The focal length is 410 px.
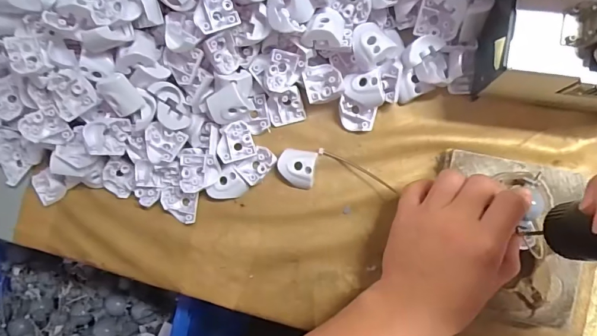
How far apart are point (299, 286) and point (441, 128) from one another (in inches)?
6.98

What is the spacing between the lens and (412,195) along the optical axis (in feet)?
0.960

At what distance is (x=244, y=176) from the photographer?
0.353m

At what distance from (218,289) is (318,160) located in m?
0.143

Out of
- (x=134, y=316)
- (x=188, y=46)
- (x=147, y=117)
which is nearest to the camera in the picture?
(x=188, y=46)

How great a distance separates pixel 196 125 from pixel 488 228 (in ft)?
0.789

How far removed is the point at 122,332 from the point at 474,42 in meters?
0.604

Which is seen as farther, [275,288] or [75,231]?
[75,231]

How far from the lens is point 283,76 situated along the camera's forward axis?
341 mm

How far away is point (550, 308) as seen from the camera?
299mm

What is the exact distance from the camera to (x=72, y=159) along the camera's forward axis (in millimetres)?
349

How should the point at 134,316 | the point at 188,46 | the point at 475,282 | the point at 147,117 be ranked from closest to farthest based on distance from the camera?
the point at 475,282, the point at 188,46, the point at 147,117, the point at 134,316

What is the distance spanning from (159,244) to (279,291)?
117 millimetres

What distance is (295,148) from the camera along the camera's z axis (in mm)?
361

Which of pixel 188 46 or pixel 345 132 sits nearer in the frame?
pixel 188 46

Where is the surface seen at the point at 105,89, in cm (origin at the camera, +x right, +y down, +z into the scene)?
(-15.0, -6.1, 32.3)

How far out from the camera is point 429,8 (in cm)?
32.5

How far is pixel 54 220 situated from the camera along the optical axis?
397 millimetres

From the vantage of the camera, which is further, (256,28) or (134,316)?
(134,316)

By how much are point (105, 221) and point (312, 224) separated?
19.4 cm

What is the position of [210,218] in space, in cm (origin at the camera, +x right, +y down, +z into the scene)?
(-7.8, 4.5, 36.6)

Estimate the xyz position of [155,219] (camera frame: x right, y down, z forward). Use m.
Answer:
(-0.130, 0.047, 0.376)

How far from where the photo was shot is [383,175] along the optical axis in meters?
0.349
